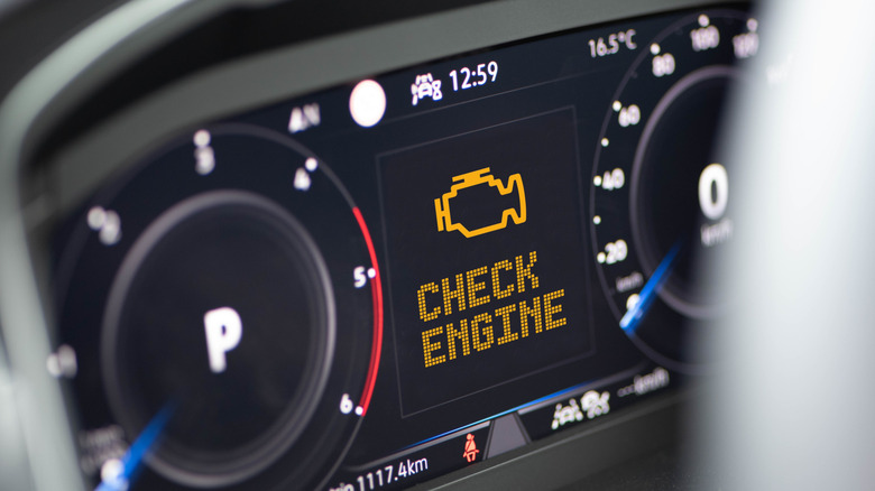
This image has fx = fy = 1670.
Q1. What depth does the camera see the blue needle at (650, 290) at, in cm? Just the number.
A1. 46.4

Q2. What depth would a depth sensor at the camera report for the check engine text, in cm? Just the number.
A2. 43.2

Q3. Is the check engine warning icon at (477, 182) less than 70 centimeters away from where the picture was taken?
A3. Yes.

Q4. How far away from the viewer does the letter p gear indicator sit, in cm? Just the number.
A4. 39.5

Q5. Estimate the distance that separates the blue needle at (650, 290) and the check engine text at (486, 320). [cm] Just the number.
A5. 5.7

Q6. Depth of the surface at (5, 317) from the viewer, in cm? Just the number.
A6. 36.3

